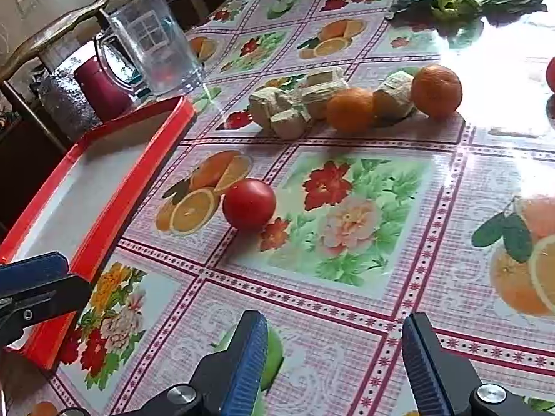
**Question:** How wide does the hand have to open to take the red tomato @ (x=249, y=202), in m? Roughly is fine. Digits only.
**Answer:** 0.03

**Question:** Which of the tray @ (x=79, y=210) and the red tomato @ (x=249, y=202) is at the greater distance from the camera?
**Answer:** tray

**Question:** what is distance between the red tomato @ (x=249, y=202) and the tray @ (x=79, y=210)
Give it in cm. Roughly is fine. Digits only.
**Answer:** 26

